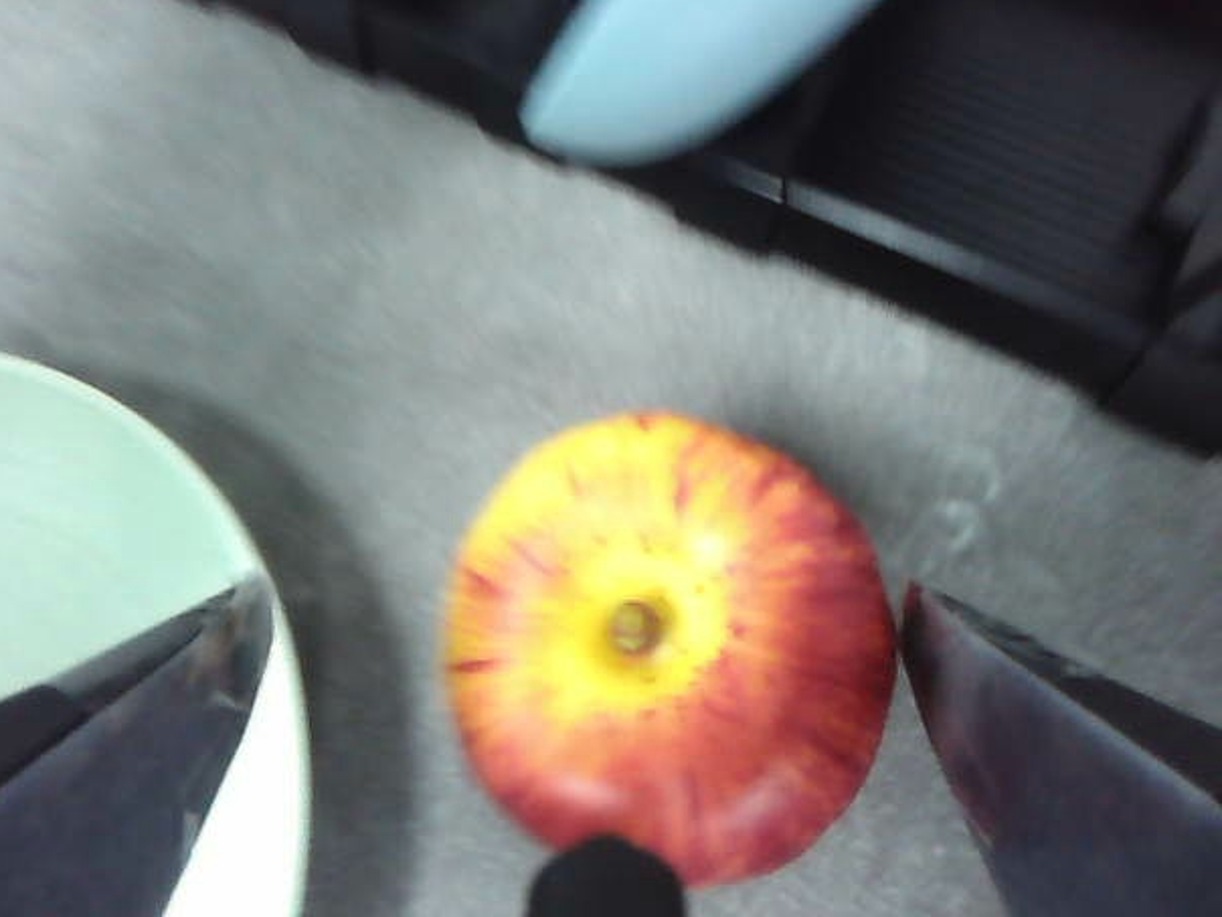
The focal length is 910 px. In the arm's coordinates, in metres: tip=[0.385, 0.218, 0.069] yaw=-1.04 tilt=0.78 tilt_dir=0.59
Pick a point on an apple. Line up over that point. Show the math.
Apple: pixel (676, 636)
Where the gripper would land: (589, 604)
Error right in the picture ≈ 0.012 m
Error up in the picture ≈ -0.007 m
Picture right, in the arm's axes = (cos(yaw), sin(yaw)) = (cos(-1.04), sin(-1.04)) = (0.506, -0.862)
Picture up, in the arm's axes = (-sin(yaw), cos(yaw)) = (0.862, 0.506)
Move = error right × picture right + error up × picture up = 0.012 × (0.506, -0.862) + (-0.007) × (0.862, 0.506) = (0.000, -0.014) m
Goal = tip + move = (0.385, 0.218) + (0.000, -0.014) = (0.385, 0.204) m
Length of the move = √(0.000² + (-0.014)²) = 0.014 m
Lined up before the move (within 0.02 m)? 0.014 < 0.02, so yes
